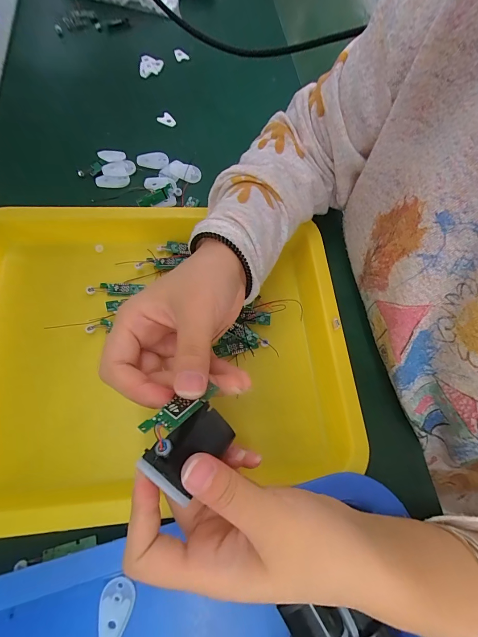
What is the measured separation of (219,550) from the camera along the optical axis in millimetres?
136

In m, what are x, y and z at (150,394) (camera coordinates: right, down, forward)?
(-0.044, 0.038, 0.154)

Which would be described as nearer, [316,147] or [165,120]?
[316,147]

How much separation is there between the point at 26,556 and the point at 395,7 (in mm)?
428

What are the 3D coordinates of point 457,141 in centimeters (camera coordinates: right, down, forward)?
(12.6, -10.2, 17.7)

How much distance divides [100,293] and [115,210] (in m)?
0.081

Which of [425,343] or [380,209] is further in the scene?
[380,209]

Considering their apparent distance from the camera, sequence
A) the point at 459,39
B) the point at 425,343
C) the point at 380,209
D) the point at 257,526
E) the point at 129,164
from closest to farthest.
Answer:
the point at 257,526 → the point at 459,39 → the point at 425,343 → the point at 380,209 → the point at 129,164

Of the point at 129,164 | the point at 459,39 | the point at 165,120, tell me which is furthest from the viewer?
the point at 165,120

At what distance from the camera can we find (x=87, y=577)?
185 millimetres

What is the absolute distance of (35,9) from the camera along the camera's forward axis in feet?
1.437

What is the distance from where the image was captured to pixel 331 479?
0.723 feet

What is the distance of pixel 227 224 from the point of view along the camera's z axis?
209 millimetres

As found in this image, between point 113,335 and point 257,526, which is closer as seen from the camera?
point 257,526

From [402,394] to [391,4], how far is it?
266 mm

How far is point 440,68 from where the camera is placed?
6.92 inches

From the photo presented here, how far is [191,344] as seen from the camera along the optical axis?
16.0 cm

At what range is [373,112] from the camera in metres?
0.219

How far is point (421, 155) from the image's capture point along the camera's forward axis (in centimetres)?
20.8

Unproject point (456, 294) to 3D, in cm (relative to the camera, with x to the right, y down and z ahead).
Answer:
(14.4, -1.6, 20.3)

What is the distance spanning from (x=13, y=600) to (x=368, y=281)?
0.328 meters

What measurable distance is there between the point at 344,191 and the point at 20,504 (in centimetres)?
35.9
